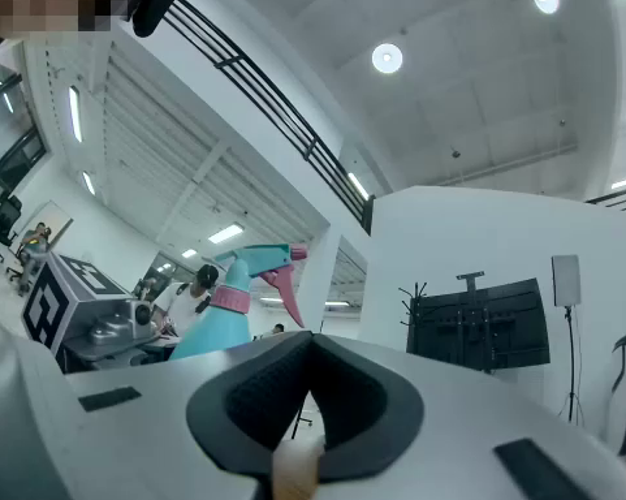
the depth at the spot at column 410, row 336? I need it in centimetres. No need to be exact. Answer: 161 centimetres
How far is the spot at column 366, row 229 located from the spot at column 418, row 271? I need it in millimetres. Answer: 1192 millimetres
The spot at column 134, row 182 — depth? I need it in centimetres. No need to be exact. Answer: 280 centimetres
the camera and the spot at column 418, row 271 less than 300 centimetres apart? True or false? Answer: True
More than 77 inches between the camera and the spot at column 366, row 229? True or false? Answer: True
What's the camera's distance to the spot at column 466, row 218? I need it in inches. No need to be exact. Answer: 78 inches
